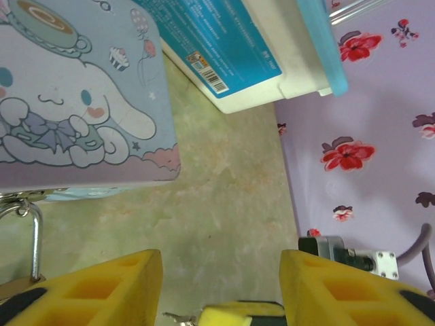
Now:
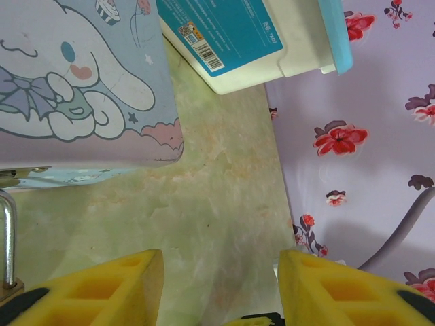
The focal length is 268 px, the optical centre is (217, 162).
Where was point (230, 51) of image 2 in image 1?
[234, 76]
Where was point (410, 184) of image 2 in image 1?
[417, 201]
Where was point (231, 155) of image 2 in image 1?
[235, 171]
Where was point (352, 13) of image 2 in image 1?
[359, 32]
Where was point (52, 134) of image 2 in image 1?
[72, 163]
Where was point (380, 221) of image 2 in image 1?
[388, 237]
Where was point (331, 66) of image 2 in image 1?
[328, 90]
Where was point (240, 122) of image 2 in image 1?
[246, 139]
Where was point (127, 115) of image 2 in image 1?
[131, 144]
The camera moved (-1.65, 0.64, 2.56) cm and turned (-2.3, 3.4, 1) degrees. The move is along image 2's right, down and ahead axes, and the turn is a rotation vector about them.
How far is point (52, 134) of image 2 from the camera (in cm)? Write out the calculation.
Match in image 1: (72, 163)
Lens distortion: small
Without the rotation = (72, 163) rotated by (2.3, -3.4, -1) degrees = (51, 155)
Disparity in y = 155 − 134 = 21 px
Pixels from centre = 155 − 162 = -7 px
Depth = (focal length × move down − pixels from centre × move ahead) / disparity = (268 × 0.64 − (-7) × 2.56) / 21 = (171.52 − (-17.92)) / 21 = 189.44 / 21 = 9.0 cm
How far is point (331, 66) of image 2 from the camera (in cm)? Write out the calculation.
Match in image 1: (328, 90)
Lens distortion: small
Without the rotation = (328, 90) rotated by (2.3, -3.4, -1) degrees = (310, 78)
Disparity in x = 310 − 331 = -21 px
Pixels from centre = 310 − 217 = 93 px
Depth = (focal length × move right − pixels from centre × move ahead) / disparity = (268 × (-1.65) − 93 × 2.56) / (-21) = (-442.2 − 238.08) / (-21) = -680.28 / (-21) = 32.4 cm
